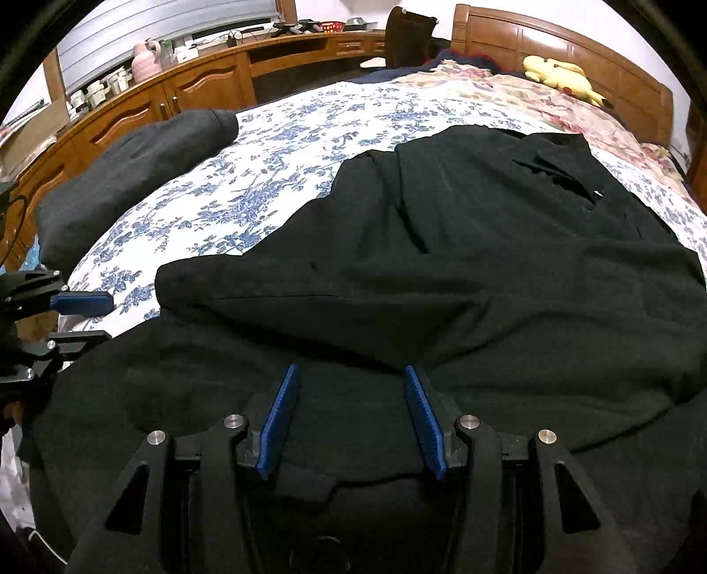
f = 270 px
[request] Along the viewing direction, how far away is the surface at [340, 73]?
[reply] Approximately 1097 mm.
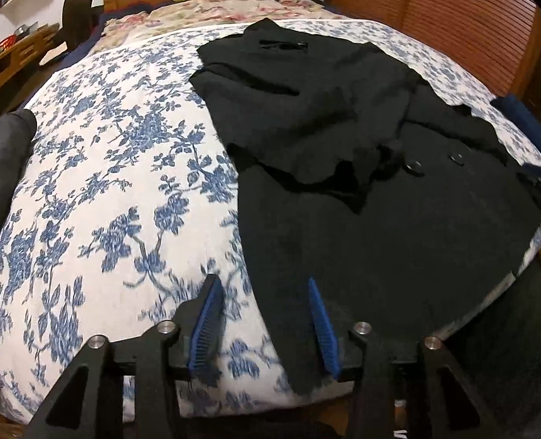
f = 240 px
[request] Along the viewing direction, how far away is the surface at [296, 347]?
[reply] Approximately 100 mm.
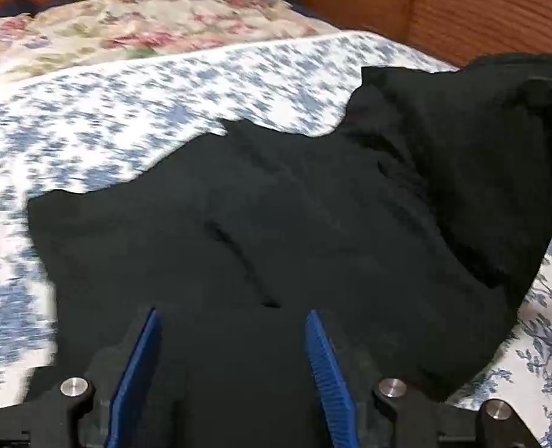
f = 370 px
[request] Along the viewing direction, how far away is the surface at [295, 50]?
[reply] Approximately 805 mm.
